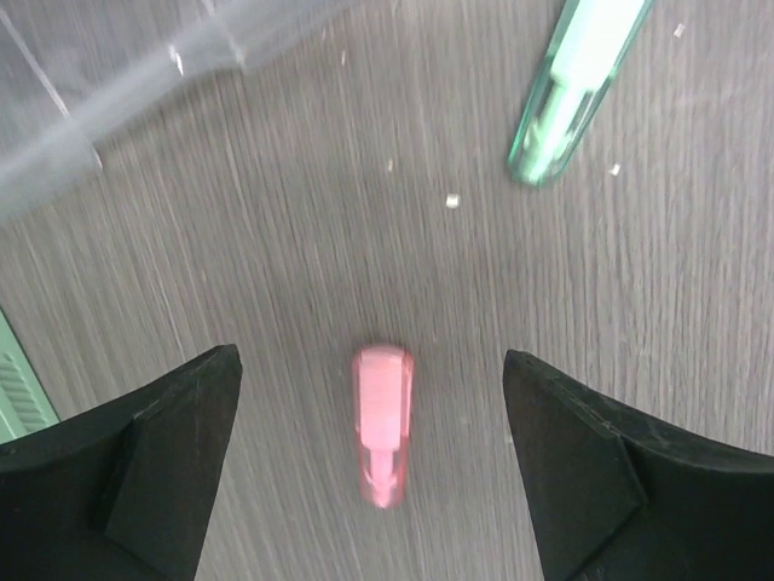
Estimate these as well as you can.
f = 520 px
(1) Determine the physical width of the small pink marker at (383,363). (in inches) Round it. Leave out the unit.
Solution: 1
(2) Say the depth of the small pink marker at (383,363). (in inches) Round it. Leave out the unit.
Solution: 9
